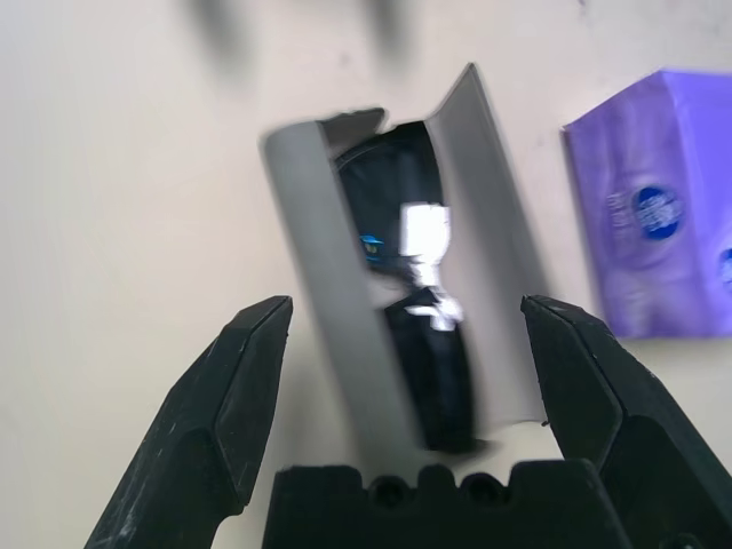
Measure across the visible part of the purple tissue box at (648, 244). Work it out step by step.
Physical span ≈ 11.9 cm
Endpoints: (648, 77), (648, 336)
Apparent span = 336 − 77 = 259 px
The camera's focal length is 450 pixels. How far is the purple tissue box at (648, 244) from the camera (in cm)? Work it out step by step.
Depth = focal length × physical span / apparent span = 450 × 11.9 / 259 = 20.7 cm
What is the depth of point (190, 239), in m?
0.18
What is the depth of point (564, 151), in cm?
25.1
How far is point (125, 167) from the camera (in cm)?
17.8
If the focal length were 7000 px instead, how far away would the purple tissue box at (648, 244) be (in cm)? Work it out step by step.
Depth = focal length × physical span / apparent span = 7000 × 11.9 / 259 = 321.6 cm
